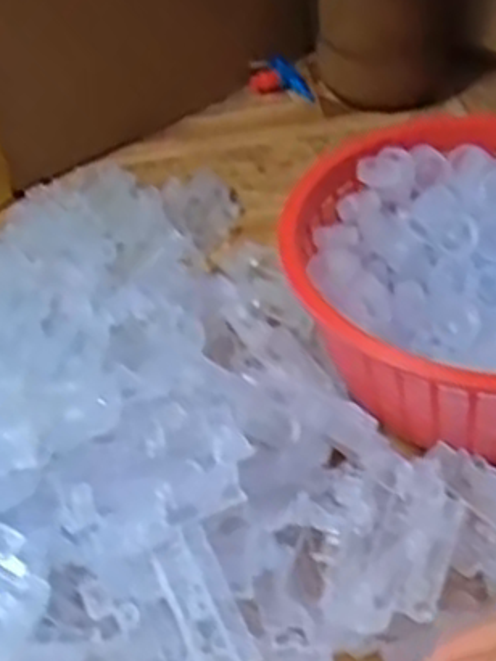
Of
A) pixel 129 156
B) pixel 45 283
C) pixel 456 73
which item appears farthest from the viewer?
pixel 456 73

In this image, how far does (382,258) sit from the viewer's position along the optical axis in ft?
1.561

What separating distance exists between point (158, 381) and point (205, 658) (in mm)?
125

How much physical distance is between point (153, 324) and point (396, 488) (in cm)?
13.0

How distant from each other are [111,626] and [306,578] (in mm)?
79

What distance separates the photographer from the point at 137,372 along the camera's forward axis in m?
0.441

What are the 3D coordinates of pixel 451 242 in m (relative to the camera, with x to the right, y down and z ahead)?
(0.096, -0.042, 0.476)

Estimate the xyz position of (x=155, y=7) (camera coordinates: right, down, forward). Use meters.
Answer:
(-0.058, -0.201, 0.636)

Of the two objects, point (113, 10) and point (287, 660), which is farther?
point (113, 10)

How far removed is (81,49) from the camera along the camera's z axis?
62.4 cm

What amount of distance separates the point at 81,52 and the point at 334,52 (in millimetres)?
171

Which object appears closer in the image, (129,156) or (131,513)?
(131,513)

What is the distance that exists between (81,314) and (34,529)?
0.125m

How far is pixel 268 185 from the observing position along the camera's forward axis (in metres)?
0.623

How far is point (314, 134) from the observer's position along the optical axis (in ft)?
2.193

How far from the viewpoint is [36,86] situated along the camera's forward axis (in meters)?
0.630

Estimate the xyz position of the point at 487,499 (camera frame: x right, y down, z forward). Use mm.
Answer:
(92, 65, 395)

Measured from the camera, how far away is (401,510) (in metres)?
0.389

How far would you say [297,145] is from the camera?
65.8cm

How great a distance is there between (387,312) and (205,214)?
0.554ft

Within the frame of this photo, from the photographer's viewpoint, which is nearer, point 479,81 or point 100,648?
point 100,648

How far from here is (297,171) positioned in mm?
635

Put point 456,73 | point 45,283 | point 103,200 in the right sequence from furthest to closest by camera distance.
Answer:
point 456,73 → point 103,200 → point 45,283
